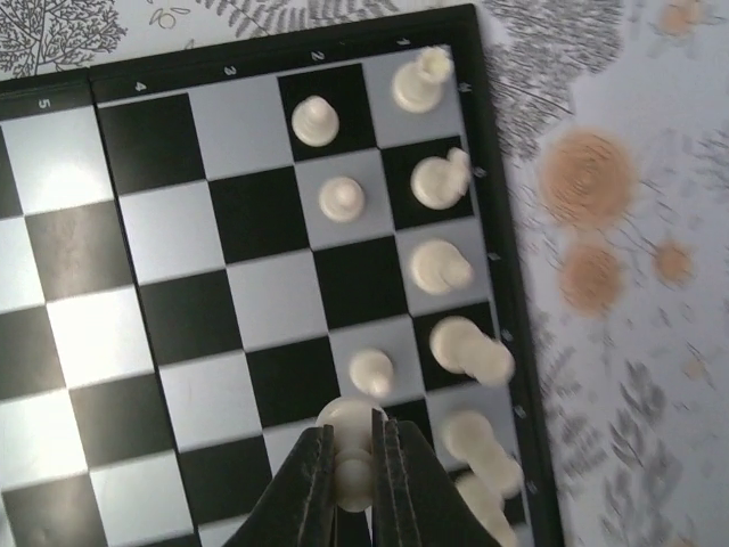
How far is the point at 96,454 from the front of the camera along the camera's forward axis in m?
0.17

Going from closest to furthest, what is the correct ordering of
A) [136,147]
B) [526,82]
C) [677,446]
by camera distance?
[136,147], [526,82], [677,446]

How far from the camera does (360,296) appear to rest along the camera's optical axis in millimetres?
183

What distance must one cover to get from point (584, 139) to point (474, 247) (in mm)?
72

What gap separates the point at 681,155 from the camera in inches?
8.41

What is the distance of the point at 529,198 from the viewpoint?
0.677 ft

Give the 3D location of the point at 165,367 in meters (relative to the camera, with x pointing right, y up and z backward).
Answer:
(-0.073, -0.034, -0.177)

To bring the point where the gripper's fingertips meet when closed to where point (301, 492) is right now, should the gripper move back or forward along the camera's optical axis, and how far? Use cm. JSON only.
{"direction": "back", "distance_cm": 2.9}

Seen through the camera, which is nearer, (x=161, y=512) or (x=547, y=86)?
(x=161, y=512)

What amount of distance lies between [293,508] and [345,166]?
0.14 metres

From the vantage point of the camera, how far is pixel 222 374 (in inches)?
7.05

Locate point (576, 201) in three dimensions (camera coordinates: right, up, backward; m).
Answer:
(0.090, 0.031, -0.209)

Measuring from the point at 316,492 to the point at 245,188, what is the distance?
0.13 m

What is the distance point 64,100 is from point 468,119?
0.475 ft

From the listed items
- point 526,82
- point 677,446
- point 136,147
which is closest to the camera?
point 136,147

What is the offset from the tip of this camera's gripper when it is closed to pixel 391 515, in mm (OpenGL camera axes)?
(4, 3, 31)

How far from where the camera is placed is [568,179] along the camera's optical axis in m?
0.21

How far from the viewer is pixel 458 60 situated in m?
0.18

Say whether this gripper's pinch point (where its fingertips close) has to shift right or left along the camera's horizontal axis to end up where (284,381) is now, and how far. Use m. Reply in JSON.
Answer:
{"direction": "left", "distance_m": 0.030}

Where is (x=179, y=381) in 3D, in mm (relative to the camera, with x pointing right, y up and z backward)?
(-68, -40, -177)

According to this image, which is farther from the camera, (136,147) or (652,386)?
(652,386)

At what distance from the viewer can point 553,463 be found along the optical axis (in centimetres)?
20.0

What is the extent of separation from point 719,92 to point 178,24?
8.93 inches

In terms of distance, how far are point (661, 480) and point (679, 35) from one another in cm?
19.5

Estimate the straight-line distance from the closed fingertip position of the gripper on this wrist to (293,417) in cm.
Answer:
9.4

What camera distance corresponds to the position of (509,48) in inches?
7.91

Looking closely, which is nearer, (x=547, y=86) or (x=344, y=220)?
(x=344, y=220)
